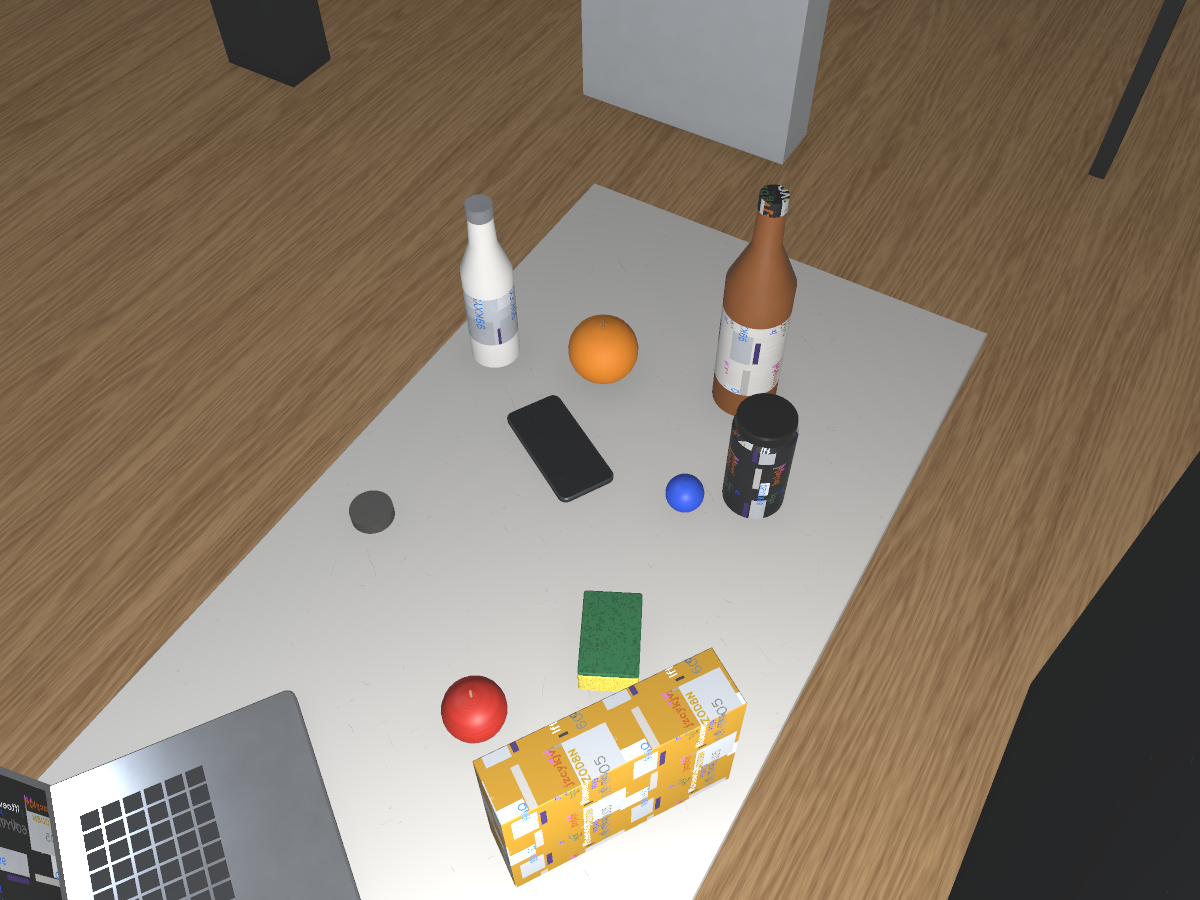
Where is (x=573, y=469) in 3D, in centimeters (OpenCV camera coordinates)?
(-3.0, 2.2, 121.0)

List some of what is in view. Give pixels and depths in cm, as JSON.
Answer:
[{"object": "phone", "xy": [560, 448], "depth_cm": 122.8}, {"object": "bottle", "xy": [756, 308], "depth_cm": 112.2}]

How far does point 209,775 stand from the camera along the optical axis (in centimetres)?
99.4

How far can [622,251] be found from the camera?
1.441 m

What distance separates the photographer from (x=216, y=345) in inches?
91.83

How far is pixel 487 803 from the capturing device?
86.3 cm

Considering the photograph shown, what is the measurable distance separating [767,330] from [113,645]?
1367 mm

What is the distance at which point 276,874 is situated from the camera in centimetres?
93.9

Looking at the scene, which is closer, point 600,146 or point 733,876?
point 733,876

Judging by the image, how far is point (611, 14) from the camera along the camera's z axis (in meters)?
2.647

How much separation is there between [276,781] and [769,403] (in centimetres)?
60.0

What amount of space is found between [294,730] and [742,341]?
0.609 m

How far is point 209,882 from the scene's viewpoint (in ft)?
3.069

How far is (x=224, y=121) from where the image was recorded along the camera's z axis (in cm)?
282.2

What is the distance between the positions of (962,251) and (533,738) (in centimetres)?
200.5

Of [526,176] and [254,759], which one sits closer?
[254,759]

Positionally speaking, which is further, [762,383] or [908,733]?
[908,733]

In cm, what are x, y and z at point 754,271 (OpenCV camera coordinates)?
(15.9, -18.4, 110.3)
